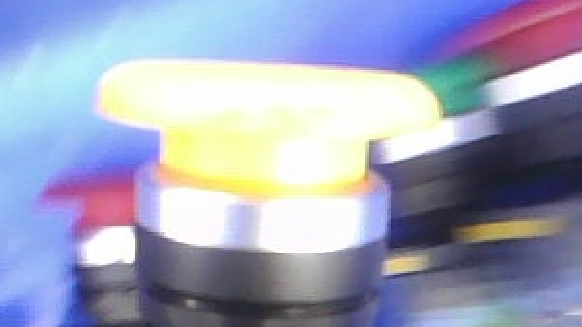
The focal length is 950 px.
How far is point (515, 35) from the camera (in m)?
0.20
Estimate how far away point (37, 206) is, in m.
0.23
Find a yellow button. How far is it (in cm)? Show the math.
Position in the image: (250, 126)
Endpoints: (265, 194), (270, 65)
Size in the image = √((270 - 265)² + (194 - 65)²) = 129 px
True size ≈ 1.3 cm
Depth = focal length × true size / size in the image = 950 × 1.3 / 129 = 9.6 cm
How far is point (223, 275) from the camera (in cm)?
9.6
